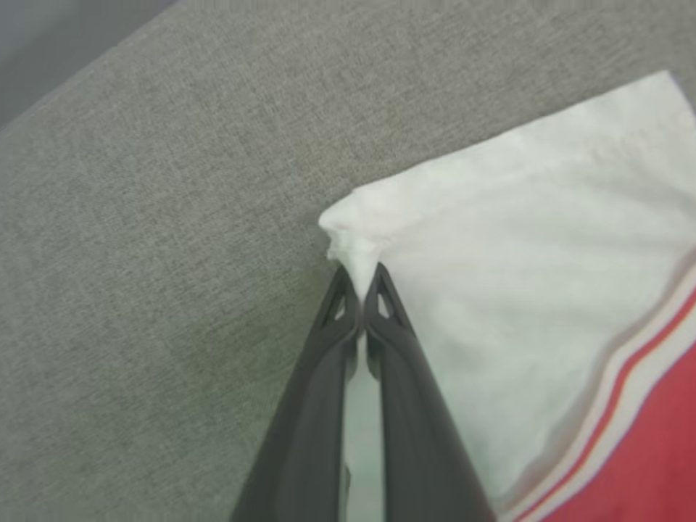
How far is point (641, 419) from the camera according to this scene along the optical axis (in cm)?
10.9

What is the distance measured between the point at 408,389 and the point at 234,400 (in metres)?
0.068

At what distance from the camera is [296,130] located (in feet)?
0.358

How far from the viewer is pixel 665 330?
108mm

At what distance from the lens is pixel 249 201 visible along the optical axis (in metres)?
0.110

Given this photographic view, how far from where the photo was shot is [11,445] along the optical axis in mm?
116

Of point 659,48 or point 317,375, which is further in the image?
point 659,48

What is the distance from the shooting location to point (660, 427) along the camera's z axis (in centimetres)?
10.9

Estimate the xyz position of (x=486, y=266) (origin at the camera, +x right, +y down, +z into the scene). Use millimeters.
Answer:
(43, 2, 109)

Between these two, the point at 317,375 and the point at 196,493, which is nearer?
the point at 317,375

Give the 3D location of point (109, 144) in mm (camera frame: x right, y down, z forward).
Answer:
(-79, -39, 114)

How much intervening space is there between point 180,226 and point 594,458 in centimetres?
14.8

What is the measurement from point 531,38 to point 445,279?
80mm

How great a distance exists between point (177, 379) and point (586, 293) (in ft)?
0.427

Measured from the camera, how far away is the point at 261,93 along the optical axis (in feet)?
0.363

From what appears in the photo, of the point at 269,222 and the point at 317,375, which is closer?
the point at 317,375

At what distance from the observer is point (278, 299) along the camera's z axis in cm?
11.0

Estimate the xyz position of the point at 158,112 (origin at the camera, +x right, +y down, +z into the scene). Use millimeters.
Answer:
(-62, -49, 113)

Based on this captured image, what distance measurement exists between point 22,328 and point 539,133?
179 millimetres

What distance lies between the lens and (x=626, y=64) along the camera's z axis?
104mm

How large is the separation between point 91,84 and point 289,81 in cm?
7.0
